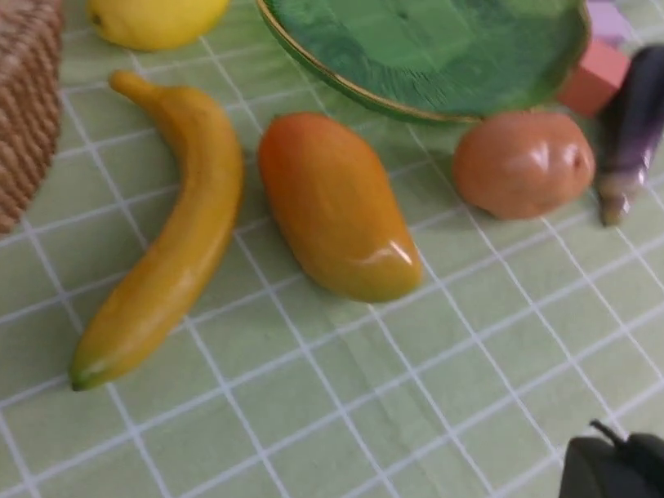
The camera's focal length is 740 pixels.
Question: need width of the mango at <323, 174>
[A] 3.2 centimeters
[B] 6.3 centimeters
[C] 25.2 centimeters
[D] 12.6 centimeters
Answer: B

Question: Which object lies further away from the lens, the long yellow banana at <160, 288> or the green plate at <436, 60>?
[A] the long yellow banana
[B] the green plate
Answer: B

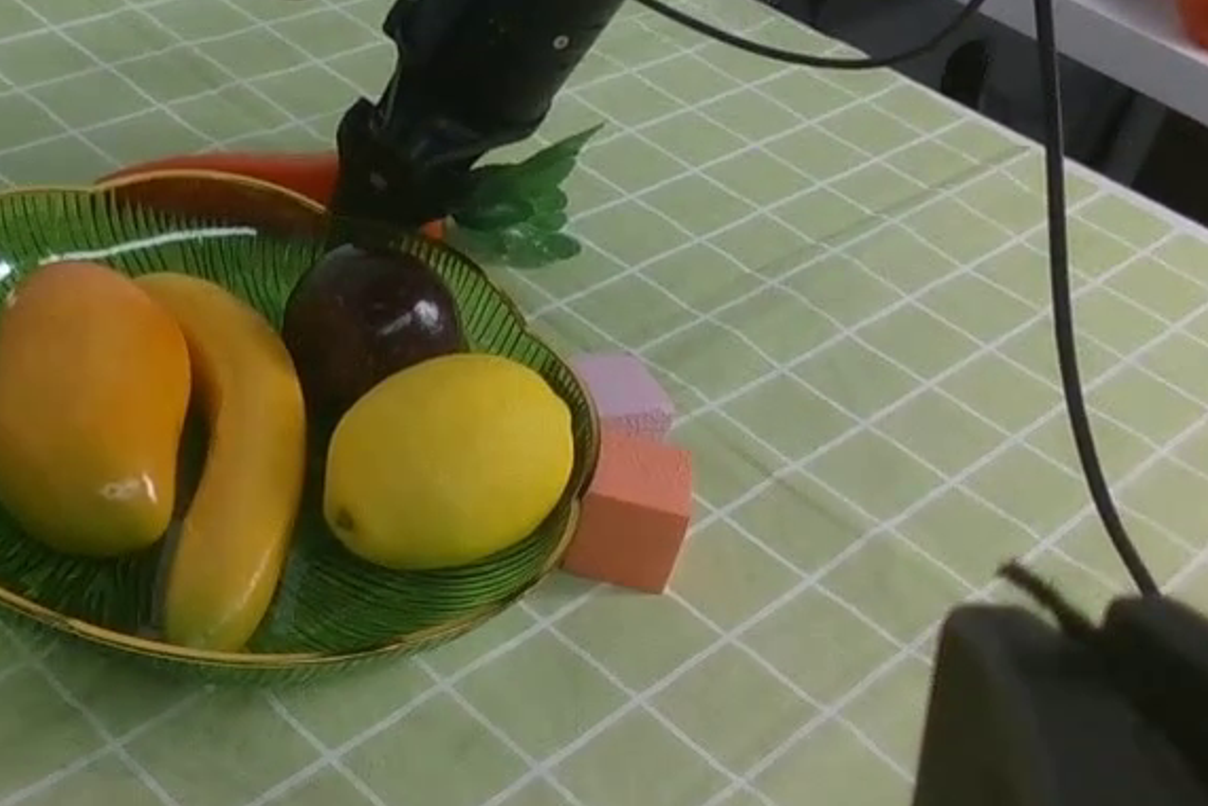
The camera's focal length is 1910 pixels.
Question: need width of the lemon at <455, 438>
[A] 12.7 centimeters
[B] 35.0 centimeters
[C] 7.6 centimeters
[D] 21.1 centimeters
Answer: C

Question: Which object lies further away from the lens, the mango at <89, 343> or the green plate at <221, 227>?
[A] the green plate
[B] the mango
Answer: A

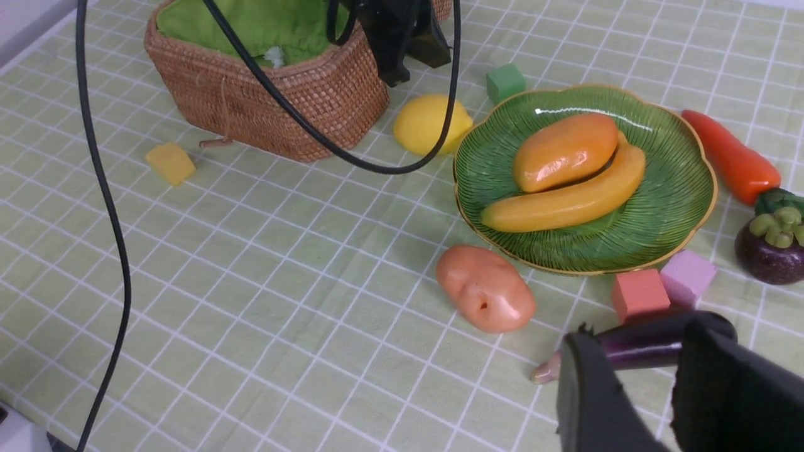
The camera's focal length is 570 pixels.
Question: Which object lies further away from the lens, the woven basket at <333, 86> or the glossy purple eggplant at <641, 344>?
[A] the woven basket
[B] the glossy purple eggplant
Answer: A

